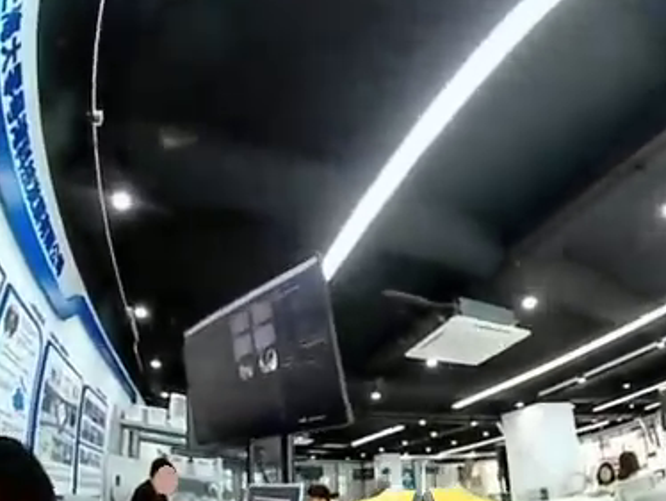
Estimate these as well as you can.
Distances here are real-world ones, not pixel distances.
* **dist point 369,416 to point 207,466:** 2311 millimetres
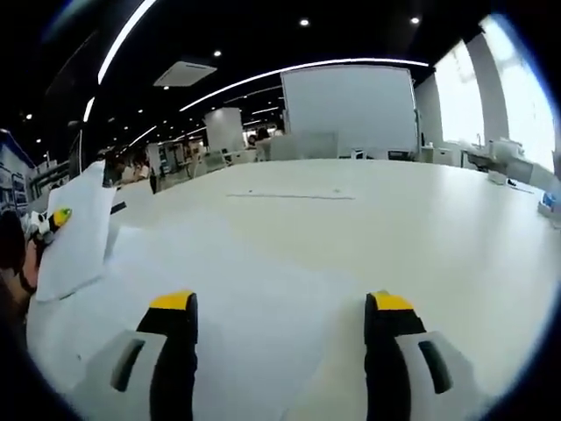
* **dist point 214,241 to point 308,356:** 185 millimetres
